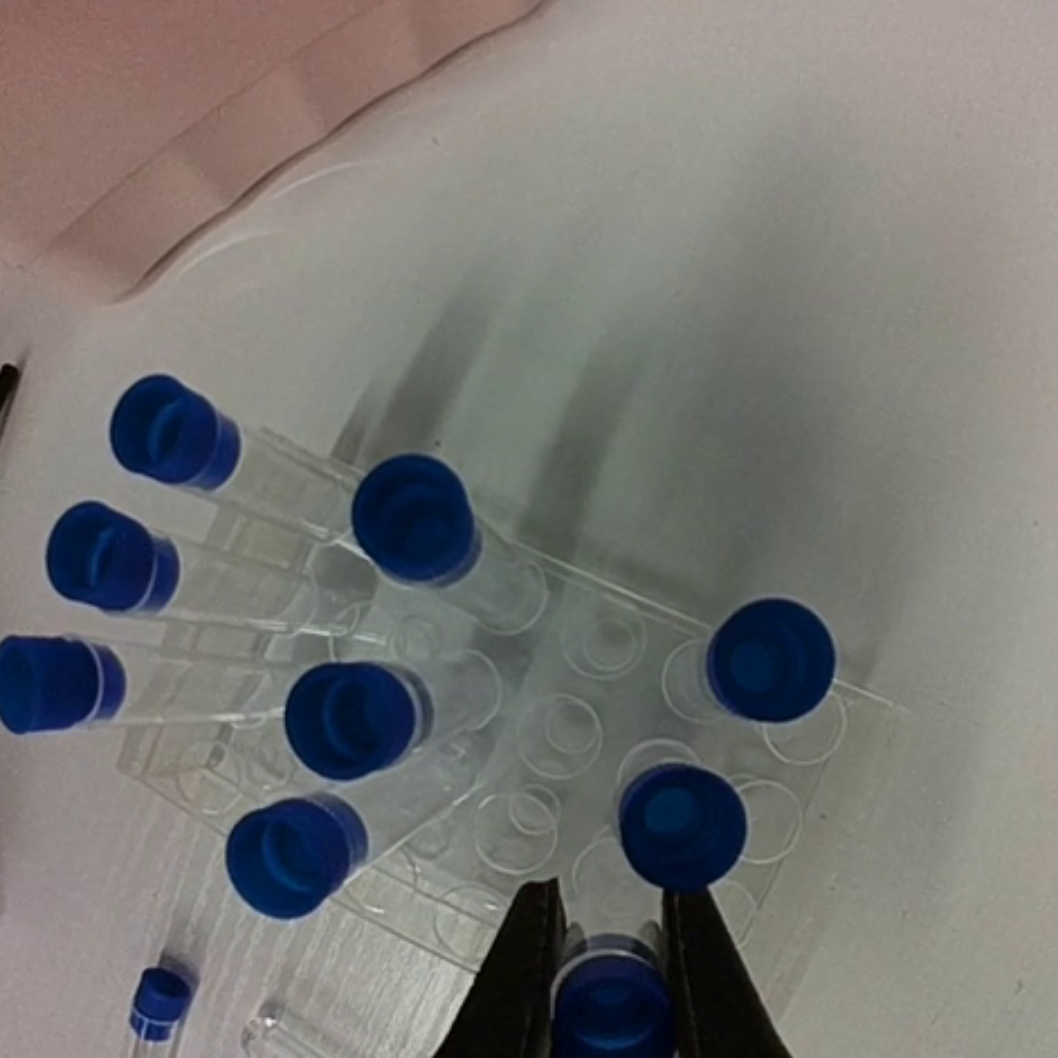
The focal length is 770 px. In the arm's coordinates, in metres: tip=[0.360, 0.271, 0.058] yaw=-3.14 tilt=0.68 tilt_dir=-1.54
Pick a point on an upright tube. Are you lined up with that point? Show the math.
Upright tube: pixel (614, 1009)
Spot straight below the gripper: (607, 913)
Gap right in the image ≈ 0.001 m
Gap up in the image ≈ -0.002 m
Image right, in the arm's axes = (cos(yaw), sin(yaw)) = (cos(-3.14), sin(-3.14)) = (-1.000, -0.002)
Image up, in the arm's axes = (-sin(yaw), cos(yaw)) = (0.002, -1.000)
Move = gap right × image right + gap up × image up = 0.001 × (-1.000, -0.002) + (-0.002) × (0.002, -1.000) = (-0.001, 0.002) m
Goal = tip + move = (0.360, 0.271) + (-0.001, 0.002) = (0.359, 0.273) m
Length of the move = √((-0.001)² + 0.002²) = 0.002 m
Lined up (within 0.02 m)? 0.002 < 0.02, so yes
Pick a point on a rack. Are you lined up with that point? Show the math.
Rack: pixel (596, 643)
Spot straight below the gripper: (607, 913)
Gap right in the image ≈ -0.004 m
Gap up in the image ≈ 0.040 m
Image right, in the arm's axes = (cos(yaw), sin(yaw)) = (cos(-3.14), sin(-3.14)) = (-1.000, -0.002)
Image up, in the arm's axes = (-sin(yaw), cos(yaw)) = (0.002, -1.000)
Move = gap right × image right + gap up × image up = -0.004 × (-1.000, -0.002) + 0.040 × (0.002, -1.000) = (0.004, -0.040) m
Goal = tip + move = (0.360, 0.271) + (0.004, -0.040) = (0.364, 0.231) m
Length of the move = √(0.004² + (-0.040)²) = 0.040 m
Lined up (within 0.02 m)? 0.040 ≥ 0.02, so no
